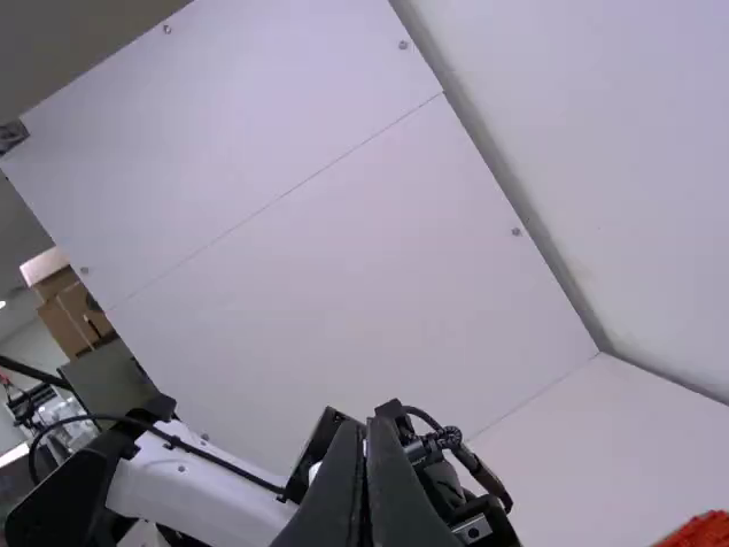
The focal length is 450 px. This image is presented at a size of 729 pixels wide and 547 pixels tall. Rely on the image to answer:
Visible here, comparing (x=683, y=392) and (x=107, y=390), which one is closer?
(x=683, y=392)

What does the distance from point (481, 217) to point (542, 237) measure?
0.440 feet

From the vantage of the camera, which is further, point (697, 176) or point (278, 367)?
point (278, 367)

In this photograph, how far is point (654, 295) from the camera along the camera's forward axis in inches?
26.23

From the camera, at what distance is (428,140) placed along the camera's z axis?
2.853ft

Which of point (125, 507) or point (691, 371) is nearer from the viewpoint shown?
point (125, 507)

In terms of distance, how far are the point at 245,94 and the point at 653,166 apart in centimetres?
68.1

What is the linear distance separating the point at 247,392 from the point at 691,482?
712mm

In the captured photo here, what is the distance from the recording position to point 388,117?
0.862 m

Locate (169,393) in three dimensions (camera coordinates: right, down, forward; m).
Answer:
(-0.379, 0.233, 0.869)

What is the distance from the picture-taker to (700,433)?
594 mm

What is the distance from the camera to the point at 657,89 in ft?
1.529

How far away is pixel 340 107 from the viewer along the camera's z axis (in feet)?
2.808

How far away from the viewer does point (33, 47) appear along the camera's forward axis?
2.535ft

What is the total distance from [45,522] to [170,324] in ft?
1.866

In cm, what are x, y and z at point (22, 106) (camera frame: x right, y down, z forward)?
(-63.0, -30.8, 82.6)

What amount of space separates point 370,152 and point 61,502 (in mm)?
713

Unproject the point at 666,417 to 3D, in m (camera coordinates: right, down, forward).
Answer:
(0.445, 0.212, 0.654)

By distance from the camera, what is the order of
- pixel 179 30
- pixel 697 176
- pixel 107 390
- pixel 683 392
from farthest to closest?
pixel 107 390 > pixel 179 30 > pixel 683 392 > pixel 697 176

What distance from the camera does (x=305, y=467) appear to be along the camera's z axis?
1.006 feet

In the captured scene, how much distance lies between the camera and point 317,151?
2.817 feet

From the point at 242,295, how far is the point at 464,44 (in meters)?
0.605

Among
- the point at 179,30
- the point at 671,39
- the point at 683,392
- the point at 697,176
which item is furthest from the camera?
the point at 179,30
